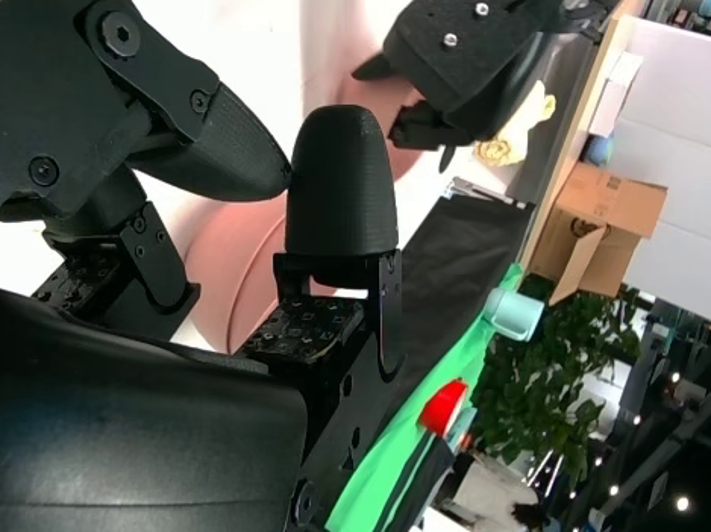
Relative to the camera, the spot at pixel (26, 281) sits at a depth of 0.25 m.
The spot at pixel (457, 290) lies at roughly 1.04 m from the camera.
The distance separating the spot at pixel (695, 143) and the spot at pixel (655, 370) is roughly 3.31 m.
Along the camera's viewing axis, the spot at pixel (701, 11) is 2.10 m out.
Measured from the camera, the spot at pixel (687, 175) is 2.05 m away.
The spot at pixel (457, 290) and the spot at pixel (701, 11) are 1.74 m apart.
The distance from the camera to the spot at pixel (655, 370) is 4.81 m.
